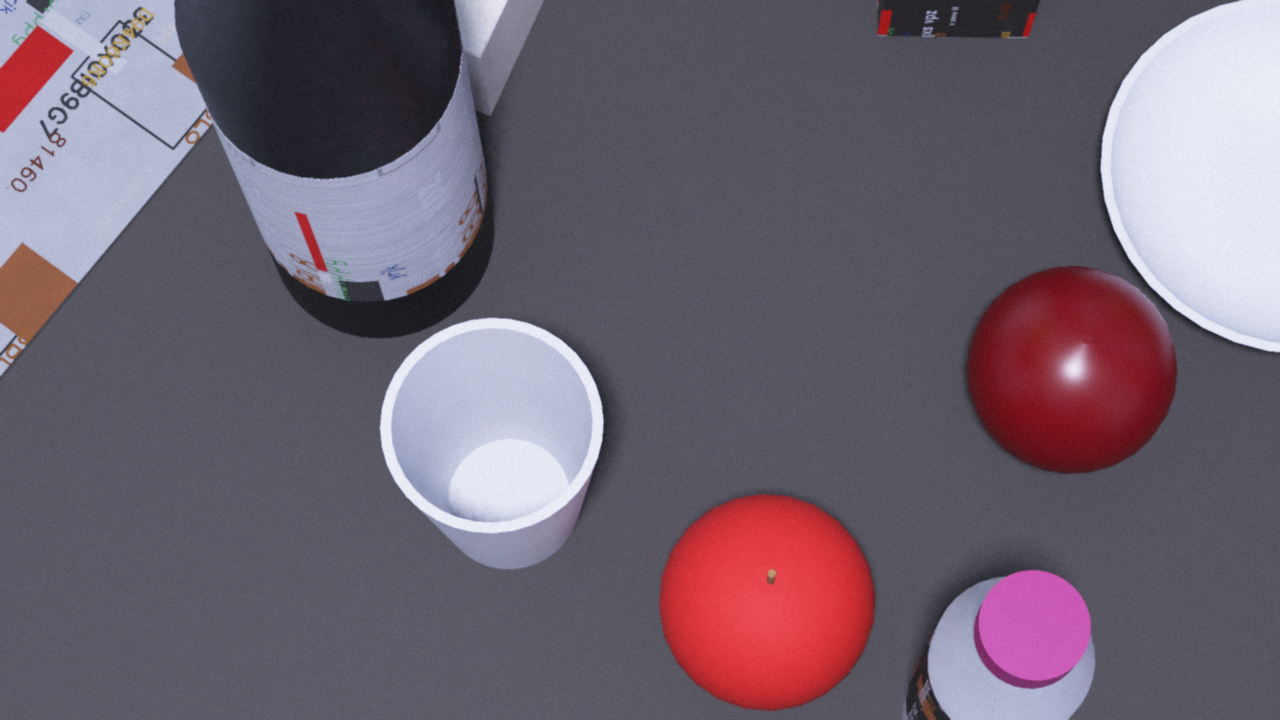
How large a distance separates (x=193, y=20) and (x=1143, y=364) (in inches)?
12.29

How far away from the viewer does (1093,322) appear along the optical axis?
81.9cm

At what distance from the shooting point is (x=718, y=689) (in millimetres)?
815

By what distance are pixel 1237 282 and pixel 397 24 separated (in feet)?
1.085

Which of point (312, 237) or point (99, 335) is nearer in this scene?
point (312, 237)

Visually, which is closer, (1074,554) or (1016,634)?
(1016,634)

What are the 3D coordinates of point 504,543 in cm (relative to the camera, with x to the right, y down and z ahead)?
(-4.1, 5.5, 79.9)

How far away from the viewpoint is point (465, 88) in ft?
2.532

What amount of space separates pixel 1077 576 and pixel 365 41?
0.314 meters

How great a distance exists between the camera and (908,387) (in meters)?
0.882

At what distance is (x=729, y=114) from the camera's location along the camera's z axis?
912 mm

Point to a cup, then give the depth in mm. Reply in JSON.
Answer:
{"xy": [494, 438], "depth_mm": 872}

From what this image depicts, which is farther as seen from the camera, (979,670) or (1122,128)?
(1122,128)

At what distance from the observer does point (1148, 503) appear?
0.870 meters

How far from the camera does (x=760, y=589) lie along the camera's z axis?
2.623 feet

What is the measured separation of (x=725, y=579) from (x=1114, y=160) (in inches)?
7.94

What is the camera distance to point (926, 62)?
0.916 meters

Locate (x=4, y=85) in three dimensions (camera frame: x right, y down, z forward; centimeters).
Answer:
(-44.5, -19.2, 185.3)
